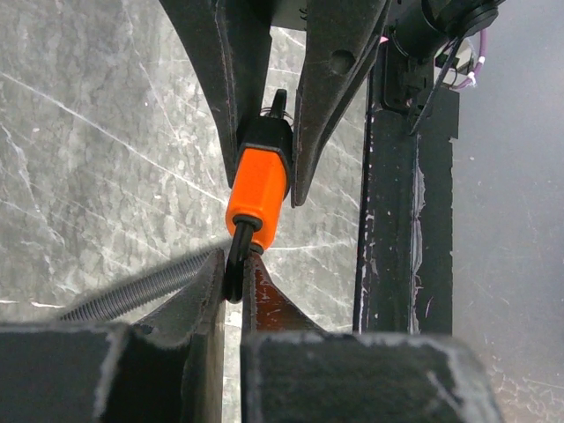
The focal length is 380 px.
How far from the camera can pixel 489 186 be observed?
508 mm

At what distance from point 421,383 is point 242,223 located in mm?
115

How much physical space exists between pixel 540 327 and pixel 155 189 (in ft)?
1.620

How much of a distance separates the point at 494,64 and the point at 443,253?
0.946 ft

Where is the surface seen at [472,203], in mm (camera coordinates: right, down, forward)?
(239, -10, 494)

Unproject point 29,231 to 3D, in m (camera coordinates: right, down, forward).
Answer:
(-0.233, 0.018, 0.332)

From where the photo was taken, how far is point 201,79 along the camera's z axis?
13.9cm

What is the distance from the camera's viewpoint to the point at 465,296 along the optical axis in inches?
18.35

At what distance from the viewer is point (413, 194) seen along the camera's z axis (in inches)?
18.41

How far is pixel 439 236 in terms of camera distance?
0.467 metres

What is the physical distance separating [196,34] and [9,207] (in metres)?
0.308

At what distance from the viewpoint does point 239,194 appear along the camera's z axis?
0.144 meters

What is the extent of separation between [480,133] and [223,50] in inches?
19.04

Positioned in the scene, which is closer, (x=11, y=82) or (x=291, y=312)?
(x=291, y=312)

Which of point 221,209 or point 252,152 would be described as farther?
point 221,209

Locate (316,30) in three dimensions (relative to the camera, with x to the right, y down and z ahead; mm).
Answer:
(10, -53, 113)

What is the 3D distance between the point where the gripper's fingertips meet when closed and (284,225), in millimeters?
264

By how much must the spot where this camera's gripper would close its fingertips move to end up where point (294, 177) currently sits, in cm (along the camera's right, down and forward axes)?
(2.2, -3.3, 1.5)

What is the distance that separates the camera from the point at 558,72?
1.929 feet

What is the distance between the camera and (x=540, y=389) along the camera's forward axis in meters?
0.477

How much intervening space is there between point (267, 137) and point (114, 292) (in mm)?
250

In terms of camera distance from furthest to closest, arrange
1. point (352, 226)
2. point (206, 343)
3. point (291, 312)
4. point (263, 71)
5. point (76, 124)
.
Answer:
point (352, 226), point (76, 124), point (263, 71), point (291, 312), point (206, 343)

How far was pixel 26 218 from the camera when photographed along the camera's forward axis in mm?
333

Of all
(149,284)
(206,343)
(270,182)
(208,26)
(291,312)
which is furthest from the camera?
(149,284)

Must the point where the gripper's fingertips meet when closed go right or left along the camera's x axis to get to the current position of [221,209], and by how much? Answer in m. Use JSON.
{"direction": "left", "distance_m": 0.046}

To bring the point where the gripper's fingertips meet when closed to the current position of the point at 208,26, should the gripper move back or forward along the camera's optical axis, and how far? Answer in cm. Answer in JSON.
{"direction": "back", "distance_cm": 2.7}

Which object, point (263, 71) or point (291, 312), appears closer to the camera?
point (291, 312)
